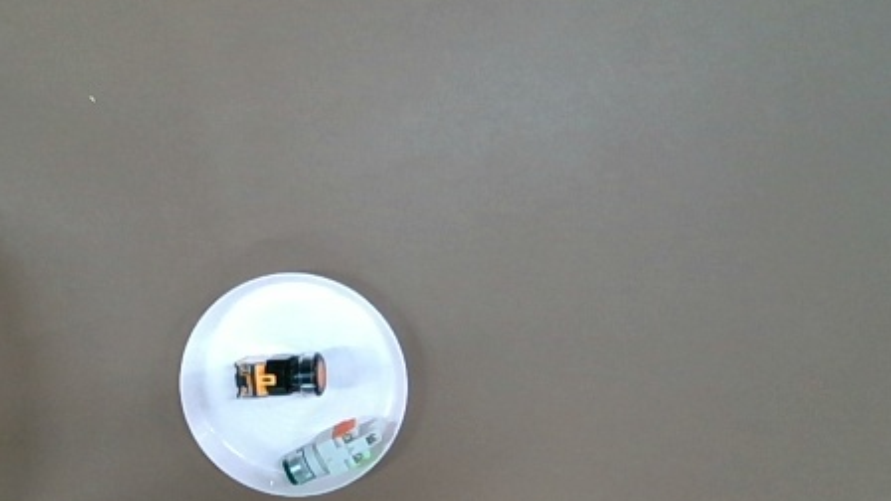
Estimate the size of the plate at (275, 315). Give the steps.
Real size ≈ 18.5 cm
Opposite edges: (179, 384), (406, 384)
Apparent size = 406 − 179 = 227 px
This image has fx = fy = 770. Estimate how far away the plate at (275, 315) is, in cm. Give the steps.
Depth = focal length × real size / apparent size = 770 × 18.5 / 227 = 62.8 cm
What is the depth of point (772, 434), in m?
0.642
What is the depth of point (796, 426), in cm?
64.0
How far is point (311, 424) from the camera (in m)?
0.642
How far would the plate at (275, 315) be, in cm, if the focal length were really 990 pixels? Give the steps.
Depth = focal length × real size / apparent size = 990 × 18.5 / 227 = 80.7 cm
